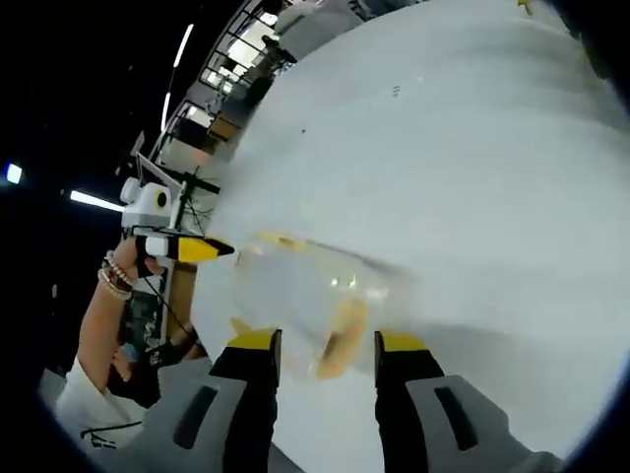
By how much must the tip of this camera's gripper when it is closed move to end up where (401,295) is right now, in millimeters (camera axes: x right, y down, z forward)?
(60, -5, 49)

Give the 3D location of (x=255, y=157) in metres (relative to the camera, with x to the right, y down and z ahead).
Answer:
(-0.199, -0.242, 0.555)

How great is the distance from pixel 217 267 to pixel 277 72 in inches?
208.32

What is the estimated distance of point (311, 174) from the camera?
12.77 inches

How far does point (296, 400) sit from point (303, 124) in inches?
19.81

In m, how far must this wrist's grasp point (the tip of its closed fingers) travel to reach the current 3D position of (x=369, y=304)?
0.077

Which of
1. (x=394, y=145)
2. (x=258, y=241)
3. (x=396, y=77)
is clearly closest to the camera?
(x=394, y=145)

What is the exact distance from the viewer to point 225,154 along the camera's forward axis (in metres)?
4.241

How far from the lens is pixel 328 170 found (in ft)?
0.980

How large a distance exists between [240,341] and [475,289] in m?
0.169

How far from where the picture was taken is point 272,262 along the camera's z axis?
330mm

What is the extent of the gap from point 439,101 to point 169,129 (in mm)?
6759

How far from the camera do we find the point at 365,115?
0.277 meters

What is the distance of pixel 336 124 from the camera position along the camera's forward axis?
0.322 meters

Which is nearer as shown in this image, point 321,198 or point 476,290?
point 476,290

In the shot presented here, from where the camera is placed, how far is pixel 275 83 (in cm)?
82.4

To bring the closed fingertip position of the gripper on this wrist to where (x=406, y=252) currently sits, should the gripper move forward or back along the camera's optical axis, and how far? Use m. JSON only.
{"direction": "forward", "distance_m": 0.058}

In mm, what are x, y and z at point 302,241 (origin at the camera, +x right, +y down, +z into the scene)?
(-29, 3, 293)

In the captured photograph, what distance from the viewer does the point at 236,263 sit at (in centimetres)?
43.1

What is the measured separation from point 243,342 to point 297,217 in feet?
0.801

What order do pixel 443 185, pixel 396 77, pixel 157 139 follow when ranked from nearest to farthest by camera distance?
pixel 443 185
pixel 396 77
pixel 157 139

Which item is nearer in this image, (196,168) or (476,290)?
(476,290)

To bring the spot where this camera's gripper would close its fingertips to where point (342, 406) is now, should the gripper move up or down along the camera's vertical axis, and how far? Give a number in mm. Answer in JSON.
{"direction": "down", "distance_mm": 127}

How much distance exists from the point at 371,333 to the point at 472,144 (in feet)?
0.715

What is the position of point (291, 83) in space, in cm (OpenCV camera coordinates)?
(-11.8, -58.9, 61.6)

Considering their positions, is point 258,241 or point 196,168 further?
point 196,168

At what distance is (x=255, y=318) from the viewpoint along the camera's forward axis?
1.065 feet
